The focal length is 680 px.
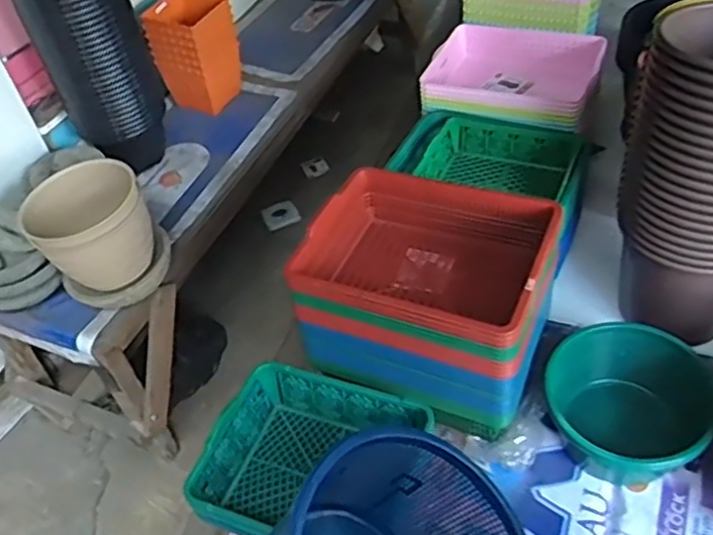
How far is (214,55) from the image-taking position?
178.9 cm

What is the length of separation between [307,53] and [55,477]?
1412mm

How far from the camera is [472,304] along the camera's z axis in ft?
3.716

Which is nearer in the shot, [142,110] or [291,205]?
[142,110]

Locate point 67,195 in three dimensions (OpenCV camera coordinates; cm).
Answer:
(-57.3, -14.3, 134.7)

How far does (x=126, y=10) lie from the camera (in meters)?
1.509

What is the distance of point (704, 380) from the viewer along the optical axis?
3.716 feet

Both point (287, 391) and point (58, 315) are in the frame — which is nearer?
point (287, 391)

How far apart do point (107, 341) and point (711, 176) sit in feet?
3.871

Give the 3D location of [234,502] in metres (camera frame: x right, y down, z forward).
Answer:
(-0.199, 0.382, 1.103)

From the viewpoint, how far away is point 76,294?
1.446 metres

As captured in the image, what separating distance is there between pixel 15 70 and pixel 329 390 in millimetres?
1135

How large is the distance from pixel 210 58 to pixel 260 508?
1186 millimetres

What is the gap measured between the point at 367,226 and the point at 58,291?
702mm

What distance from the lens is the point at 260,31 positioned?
2104 mm

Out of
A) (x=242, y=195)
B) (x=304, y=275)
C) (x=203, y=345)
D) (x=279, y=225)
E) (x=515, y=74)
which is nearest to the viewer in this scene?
(x=304, y=275)

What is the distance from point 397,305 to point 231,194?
85.4 centimetres

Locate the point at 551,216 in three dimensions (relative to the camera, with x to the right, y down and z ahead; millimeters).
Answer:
(323, -85, 1125)

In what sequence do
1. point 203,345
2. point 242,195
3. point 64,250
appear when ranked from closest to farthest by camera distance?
point 64,250
point 242,195
point 203,345

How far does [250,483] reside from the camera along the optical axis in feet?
3.686

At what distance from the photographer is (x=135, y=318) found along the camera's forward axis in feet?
4.911

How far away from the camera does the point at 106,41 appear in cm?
147.9

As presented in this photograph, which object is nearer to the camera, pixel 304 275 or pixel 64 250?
pixel 304 275
